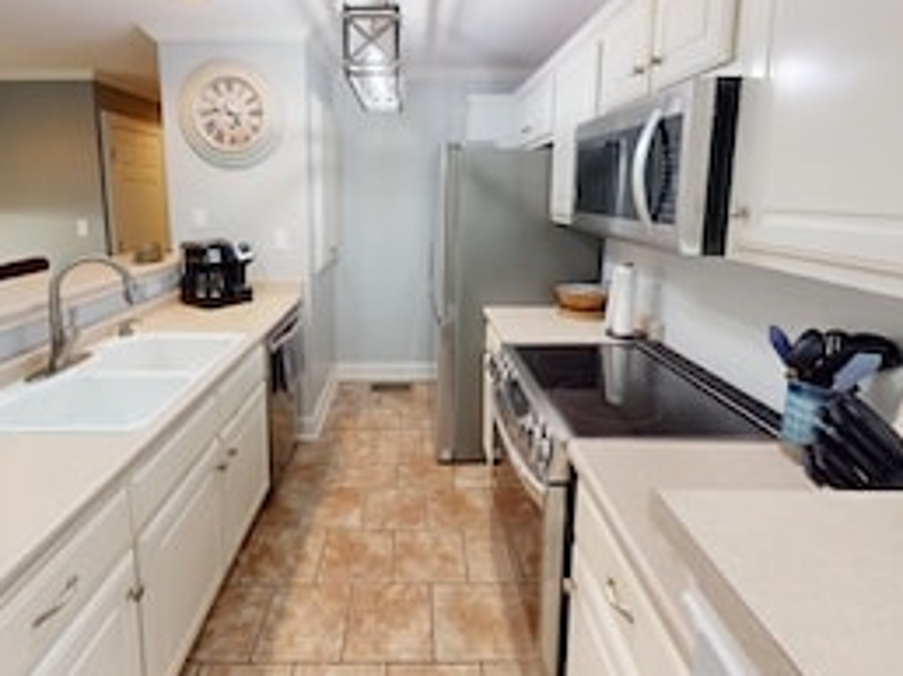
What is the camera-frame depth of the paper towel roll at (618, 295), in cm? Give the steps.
Edges: (621, 262), (619, 338)
True span parallel to the image plane ≈ 29.6 cm
Span in pixels = √((621 - 619)² + (338 - 262)²) = 76 px
Focal length ≈ 600 px
Depth = focal length · true span / span in pixels = 600 · 29.6 / 76 = 233.7 cm
